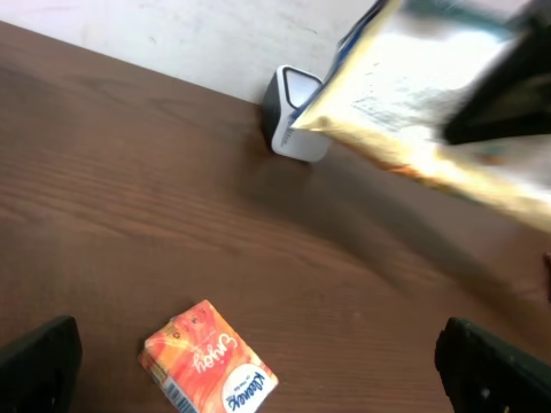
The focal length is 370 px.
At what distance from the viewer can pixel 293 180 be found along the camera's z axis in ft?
1.560

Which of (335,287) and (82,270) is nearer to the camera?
(82,270)

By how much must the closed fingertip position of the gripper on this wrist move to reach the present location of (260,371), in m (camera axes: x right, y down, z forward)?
(-0.004, 0.067, 0.132)

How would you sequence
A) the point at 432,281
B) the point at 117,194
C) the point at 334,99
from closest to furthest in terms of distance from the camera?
1. the point at 334,99
2. the point at 117,194
3. the point at 432,281

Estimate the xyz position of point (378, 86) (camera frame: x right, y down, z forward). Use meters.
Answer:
(0.064, -0.076, 0.238)

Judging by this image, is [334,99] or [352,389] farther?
[352,389]

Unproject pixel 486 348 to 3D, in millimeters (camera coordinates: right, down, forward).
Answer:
(42, 28, 75)

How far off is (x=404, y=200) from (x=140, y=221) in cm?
41.5

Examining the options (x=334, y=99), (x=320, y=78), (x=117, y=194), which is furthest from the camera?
(x=320, y=78)

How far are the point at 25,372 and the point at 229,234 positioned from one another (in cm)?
27.5

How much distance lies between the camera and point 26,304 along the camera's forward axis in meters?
0.220

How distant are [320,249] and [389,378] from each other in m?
0.138

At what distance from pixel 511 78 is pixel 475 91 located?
0.019 m

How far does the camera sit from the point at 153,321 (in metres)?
0.250

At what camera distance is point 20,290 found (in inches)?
8.80

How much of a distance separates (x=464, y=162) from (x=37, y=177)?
0.322m

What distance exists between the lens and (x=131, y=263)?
27.7cm

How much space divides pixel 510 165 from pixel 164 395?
0.261 metres

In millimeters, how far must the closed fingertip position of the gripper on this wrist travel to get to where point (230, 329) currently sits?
156

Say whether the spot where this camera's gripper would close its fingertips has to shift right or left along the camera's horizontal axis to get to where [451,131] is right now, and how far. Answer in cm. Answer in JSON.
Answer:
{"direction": "right", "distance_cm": 11.6}

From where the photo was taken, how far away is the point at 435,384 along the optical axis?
326 millimetres

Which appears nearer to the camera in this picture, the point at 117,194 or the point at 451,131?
the point at 451,131

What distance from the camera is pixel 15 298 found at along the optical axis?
21.9 centimetres

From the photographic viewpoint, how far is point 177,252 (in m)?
0.304

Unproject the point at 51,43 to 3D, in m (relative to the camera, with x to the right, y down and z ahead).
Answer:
(-0.290, -0.212, 0.464)

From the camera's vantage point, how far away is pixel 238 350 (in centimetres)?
23.3

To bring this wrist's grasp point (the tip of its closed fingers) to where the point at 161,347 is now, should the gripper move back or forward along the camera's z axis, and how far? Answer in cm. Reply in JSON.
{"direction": "forward", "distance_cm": 12.1}
